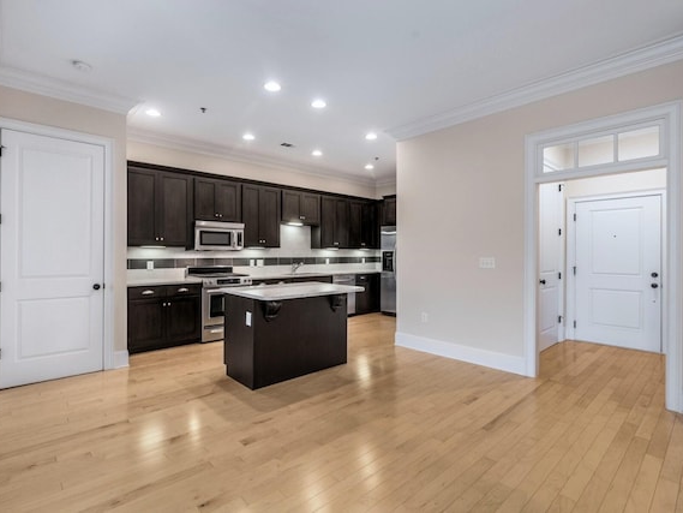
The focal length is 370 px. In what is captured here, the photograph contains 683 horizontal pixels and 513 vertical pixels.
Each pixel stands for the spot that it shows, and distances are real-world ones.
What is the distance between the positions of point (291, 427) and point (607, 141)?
3764mm

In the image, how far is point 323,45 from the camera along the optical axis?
9.77 feet

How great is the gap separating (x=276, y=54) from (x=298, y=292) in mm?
2162

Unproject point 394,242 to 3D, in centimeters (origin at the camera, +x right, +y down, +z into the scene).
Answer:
(106, -29, 748)

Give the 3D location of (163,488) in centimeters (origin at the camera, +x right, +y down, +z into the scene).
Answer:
(-98, 128, 199)

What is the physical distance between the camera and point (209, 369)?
400 centimetres

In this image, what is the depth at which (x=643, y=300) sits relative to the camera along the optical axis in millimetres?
4941

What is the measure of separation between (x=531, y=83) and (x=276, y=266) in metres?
4.78

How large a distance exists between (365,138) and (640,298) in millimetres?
4271

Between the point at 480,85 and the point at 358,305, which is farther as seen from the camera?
the point at 358,305

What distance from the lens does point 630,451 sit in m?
2.48

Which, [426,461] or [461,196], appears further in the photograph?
[461,196]

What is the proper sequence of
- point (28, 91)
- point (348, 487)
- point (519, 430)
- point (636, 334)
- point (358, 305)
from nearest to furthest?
1. point (348, 487)
2. point (519, 430)
3. point (28, 91)
4. point (636, 334)
5. point (358, 305)

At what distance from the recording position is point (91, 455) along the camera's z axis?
90.7 inches

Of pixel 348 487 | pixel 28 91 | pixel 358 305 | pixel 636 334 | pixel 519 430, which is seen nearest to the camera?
pixel 348 487

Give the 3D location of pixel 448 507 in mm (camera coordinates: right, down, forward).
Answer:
(543, 1283, 1899)

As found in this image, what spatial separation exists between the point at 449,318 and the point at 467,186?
1622mm

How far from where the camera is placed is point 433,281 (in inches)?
188

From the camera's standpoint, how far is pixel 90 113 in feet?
12.5

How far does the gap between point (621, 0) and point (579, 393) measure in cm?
314

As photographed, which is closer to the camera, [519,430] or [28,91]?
[519,430]

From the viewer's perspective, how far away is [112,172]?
3.94 m

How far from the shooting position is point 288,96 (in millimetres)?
3954
